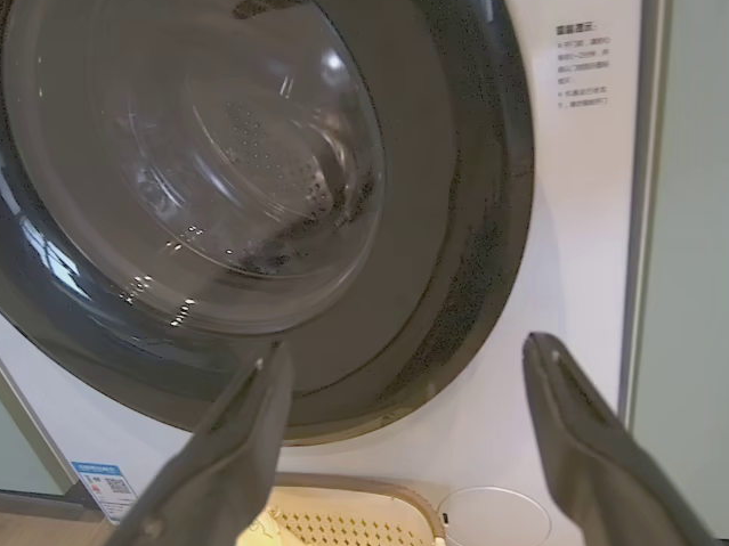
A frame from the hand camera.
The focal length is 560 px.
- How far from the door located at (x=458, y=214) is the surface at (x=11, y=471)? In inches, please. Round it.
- Approximately 27 in.
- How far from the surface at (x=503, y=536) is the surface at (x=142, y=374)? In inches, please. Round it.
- Approximately 15 in.
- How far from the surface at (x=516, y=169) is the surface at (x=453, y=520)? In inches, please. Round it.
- Approximately 16 in.
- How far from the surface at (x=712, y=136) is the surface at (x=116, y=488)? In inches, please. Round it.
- Approximately 28 in.
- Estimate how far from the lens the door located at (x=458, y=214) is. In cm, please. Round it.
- Depth: 34 cm.
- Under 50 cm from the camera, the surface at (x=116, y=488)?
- nope
